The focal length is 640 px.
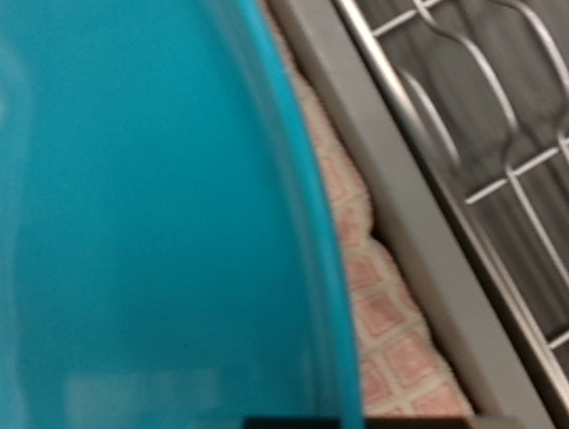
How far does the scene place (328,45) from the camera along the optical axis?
22.9 cm

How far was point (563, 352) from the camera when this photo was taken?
1.101 ft

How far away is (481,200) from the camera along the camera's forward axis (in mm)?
329

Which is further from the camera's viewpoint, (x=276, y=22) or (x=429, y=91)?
(x=429, y=91)

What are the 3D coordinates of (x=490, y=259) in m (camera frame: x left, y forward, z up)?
(-0.077, 0.239, -0.017)

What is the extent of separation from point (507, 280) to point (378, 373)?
6.3cm

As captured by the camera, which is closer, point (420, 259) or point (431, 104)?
point (420, 259)

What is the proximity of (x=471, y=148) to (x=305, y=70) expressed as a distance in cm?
12.4

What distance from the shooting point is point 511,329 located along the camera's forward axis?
9.69 inches

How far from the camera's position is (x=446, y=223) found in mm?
238

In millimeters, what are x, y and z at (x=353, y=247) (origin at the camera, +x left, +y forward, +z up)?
(-28, 256, -13)

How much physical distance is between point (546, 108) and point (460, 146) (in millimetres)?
50

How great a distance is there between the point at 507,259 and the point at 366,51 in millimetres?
157

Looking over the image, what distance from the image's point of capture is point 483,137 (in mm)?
329

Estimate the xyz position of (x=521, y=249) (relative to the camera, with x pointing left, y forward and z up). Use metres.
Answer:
(-0.123, 0.332, -0.018)

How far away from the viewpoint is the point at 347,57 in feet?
0.752

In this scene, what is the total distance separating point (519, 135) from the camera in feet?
1.085

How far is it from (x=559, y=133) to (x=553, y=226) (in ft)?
0.158

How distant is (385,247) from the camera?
26.6cm

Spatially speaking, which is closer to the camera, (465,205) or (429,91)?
(465,205)

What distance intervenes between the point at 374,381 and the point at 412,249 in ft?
0.190
